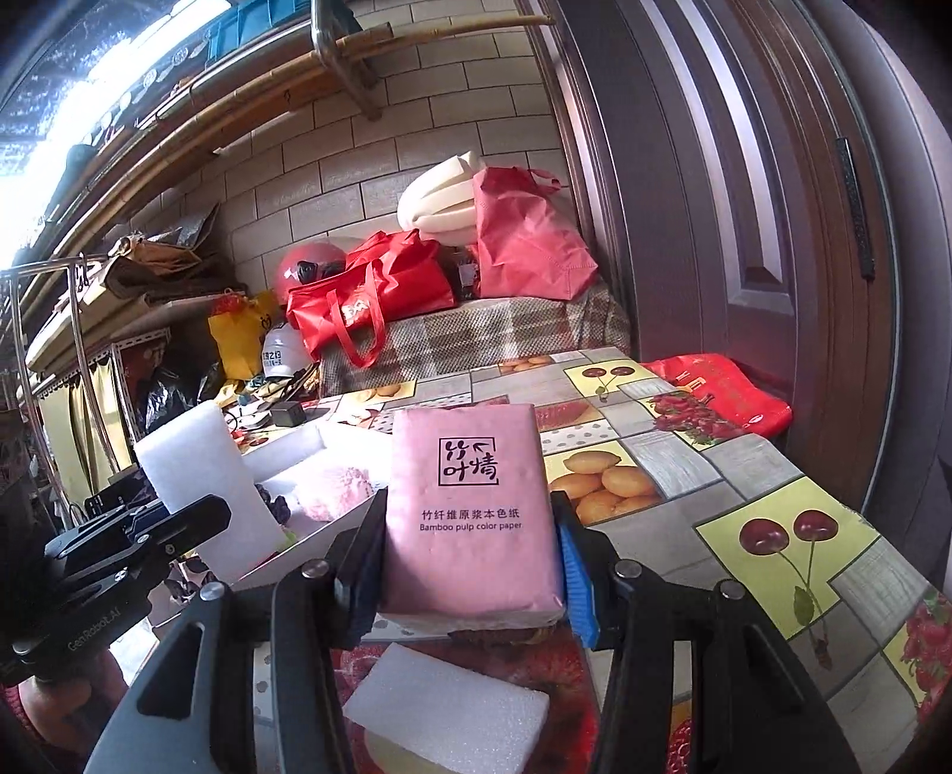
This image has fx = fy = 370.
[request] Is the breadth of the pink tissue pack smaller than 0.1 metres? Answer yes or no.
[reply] Yes
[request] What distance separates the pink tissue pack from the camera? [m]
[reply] The camera is 0.100 metres from the pink tissue pack.
